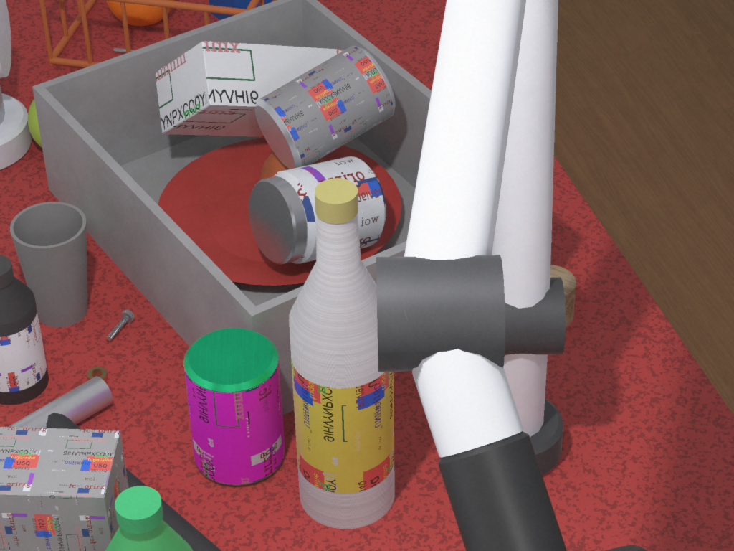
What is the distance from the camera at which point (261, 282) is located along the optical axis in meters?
1.62

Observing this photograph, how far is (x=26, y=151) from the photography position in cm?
181.4

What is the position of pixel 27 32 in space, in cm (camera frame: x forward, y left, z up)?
(199.7, 37.3, 26.7)

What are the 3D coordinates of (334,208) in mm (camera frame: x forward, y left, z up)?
(1250, 22, 46)

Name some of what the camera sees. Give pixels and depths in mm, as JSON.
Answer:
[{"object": "bolt", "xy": [125, 319], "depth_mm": 1609}, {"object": "jar", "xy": [294, 209], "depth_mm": 1577}]

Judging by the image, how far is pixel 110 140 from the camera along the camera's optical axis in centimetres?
177.2

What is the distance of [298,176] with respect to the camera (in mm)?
1597

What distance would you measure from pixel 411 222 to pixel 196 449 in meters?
0.55

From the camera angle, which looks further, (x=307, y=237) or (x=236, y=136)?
(x=236, y=136)

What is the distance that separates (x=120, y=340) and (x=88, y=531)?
37.8cm

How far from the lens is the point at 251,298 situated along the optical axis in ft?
5.36

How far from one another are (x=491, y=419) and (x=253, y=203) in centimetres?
74.5

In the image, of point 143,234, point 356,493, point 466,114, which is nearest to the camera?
point 466,114

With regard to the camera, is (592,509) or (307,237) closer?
(592,509)

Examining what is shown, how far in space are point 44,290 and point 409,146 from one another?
382 mm

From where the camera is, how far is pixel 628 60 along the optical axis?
322.7cm

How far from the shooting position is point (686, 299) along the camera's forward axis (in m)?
2.72

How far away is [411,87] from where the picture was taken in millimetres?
1690
